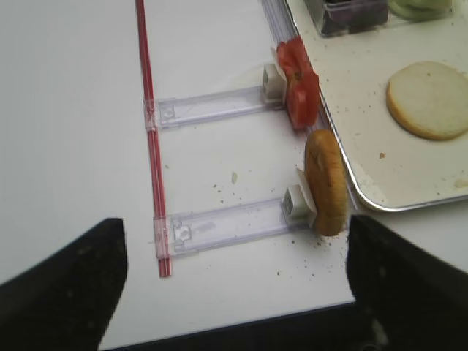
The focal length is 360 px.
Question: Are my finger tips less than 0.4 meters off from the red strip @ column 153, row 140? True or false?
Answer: true

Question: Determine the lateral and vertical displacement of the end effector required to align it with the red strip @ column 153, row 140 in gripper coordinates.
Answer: left: 0.085 meters, down: 0.052 meters

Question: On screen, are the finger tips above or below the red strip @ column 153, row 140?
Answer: below

